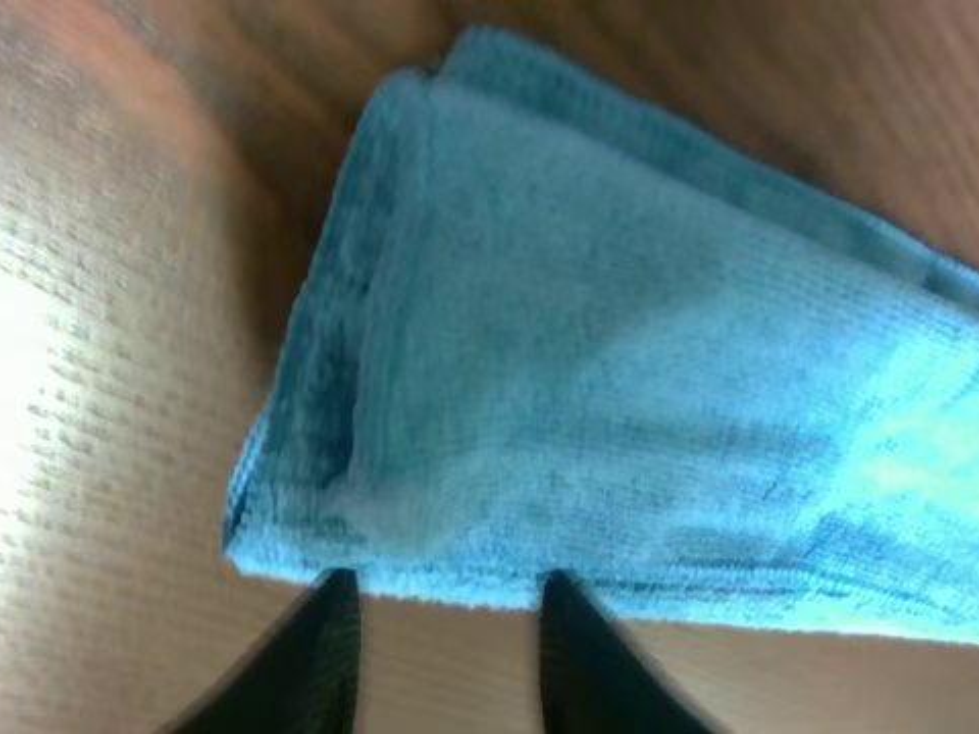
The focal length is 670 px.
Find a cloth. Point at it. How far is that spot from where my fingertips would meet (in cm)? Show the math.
Where the fingertips would meet: at (437, 602), depth ≈ 9.5 cm
Cloth: at (645, 378), depth ≈ 14.0 cm
Forward = object depth − fingertip depth = 14.0 − 9.5 = 4.5 cm
Right of the fingertips ≈ 4.3 cm
Down from the fingertips ≈ -3.2 cm
Straight-line distance = √(forward² + right² + down²) = √(4.5² + 4.3² + (-3.2)²) = 7.0 cm
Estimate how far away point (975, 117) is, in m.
0.164
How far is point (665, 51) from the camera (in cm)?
13.1
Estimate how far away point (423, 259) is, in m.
0.115
